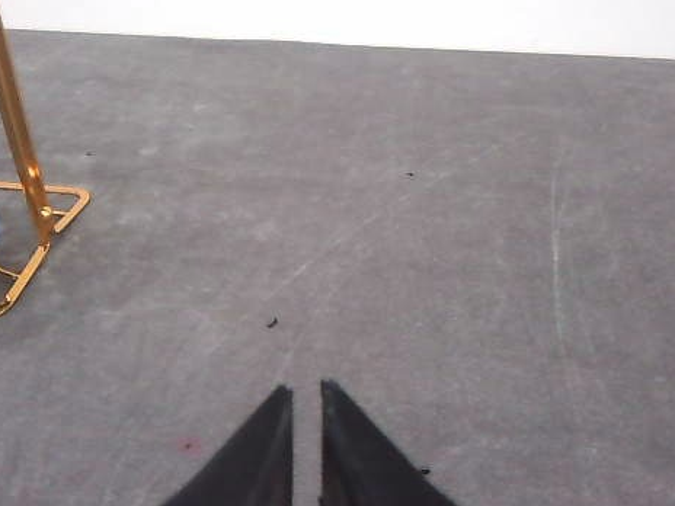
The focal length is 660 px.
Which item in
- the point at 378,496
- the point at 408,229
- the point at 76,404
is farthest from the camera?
the point at 408,229

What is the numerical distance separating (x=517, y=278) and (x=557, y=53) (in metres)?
0.41

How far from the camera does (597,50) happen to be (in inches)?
26.65

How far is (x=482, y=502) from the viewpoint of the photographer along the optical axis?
0.785 ft

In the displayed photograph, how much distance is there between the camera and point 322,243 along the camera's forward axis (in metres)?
0.38

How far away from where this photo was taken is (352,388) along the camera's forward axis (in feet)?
0.93

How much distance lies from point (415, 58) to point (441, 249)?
345mm

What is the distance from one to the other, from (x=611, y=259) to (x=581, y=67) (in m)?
0.34

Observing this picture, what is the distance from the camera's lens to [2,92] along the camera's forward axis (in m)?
0.31

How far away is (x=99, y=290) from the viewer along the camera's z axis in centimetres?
33.0

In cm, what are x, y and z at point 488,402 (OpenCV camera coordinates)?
(6.3, 6.3, 28.0)

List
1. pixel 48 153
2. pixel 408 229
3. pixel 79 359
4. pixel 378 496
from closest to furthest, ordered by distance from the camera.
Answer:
pixel 378 496
pixel 79 359
pixel 408 229
pixel 48 153

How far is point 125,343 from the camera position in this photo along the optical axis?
0.30m

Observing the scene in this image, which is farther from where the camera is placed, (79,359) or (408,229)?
(408,229)

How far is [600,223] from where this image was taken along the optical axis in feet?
1.33

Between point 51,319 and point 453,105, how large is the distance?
14.74 inches

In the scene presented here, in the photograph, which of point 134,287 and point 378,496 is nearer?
point 378,496

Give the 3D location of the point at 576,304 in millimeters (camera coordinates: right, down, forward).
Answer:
(120, 26, 338)

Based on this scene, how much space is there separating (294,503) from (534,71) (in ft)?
1.71

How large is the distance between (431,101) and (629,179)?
17.9 cm

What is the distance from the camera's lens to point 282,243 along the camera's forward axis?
37.3 centimetres

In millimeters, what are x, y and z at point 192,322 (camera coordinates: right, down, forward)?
(-70, 33, 313)
